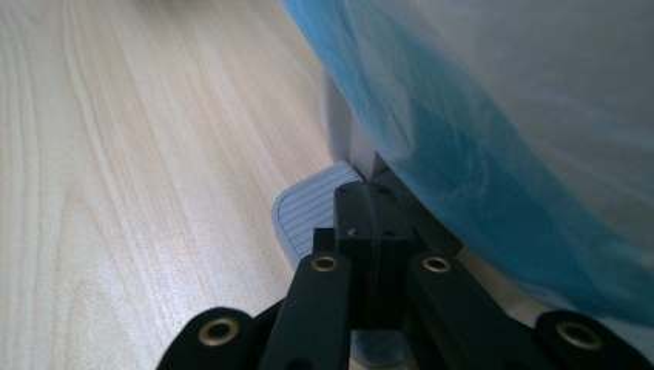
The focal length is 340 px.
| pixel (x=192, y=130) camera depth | 15 cm |
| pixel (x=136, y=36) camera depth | 19 cm |
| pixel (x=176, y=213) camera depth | 13 cm |
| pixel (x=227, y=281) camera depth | 11 cm |
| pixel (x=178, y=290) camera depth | 11 cm |
